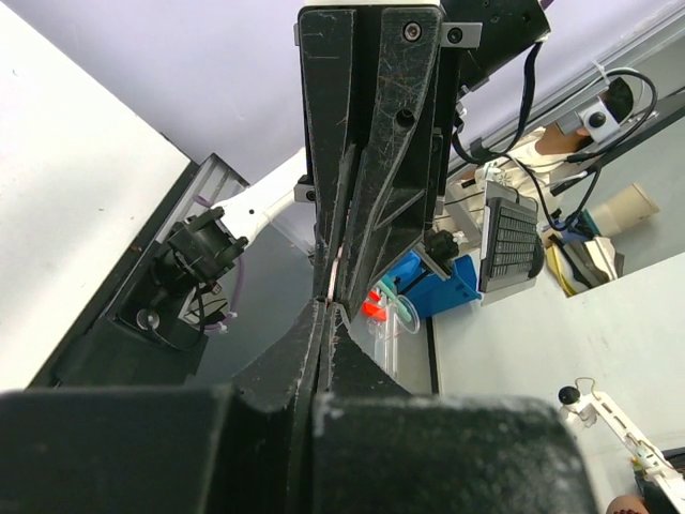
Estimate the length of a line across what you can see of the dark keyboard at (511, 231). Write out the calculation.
Physical size ≈ 14.3 cm
Endpoints: (505, 286), (515, 202)
Size in pixels = √((515 − 505)² + (286 − 202)²) = 85 px
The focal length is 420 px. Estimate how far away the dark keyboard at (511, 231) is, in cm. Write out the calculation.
Distance = focal length × physical size / size in pixels = 420 × 14.3 / 85 = 70.7 cm
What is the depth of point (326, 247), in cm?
15.8
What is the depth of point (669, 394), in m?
1.83
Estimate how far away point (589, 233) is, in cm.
267.8
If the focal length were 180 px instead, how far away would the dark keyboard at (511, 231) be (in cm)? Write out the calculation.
Distance = focal length × physical size / size in pixels = 180 × 14.3 / 85 = 30.3 cm
